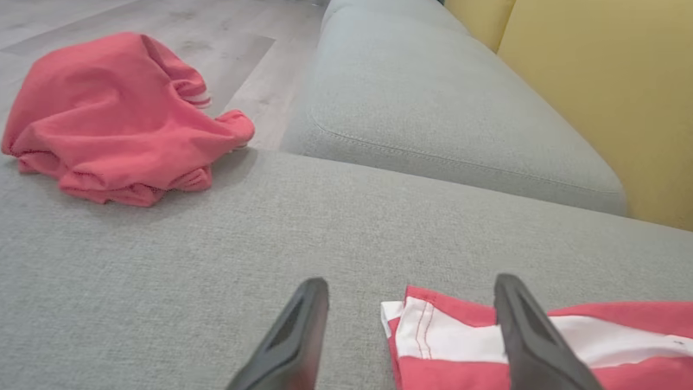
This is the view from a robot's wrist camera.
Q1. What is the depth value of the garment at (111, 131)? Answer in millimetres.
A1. about 293 millimetres

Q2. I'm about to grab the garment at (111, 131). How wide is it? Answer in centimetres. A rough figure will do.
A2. about 15 centimetres

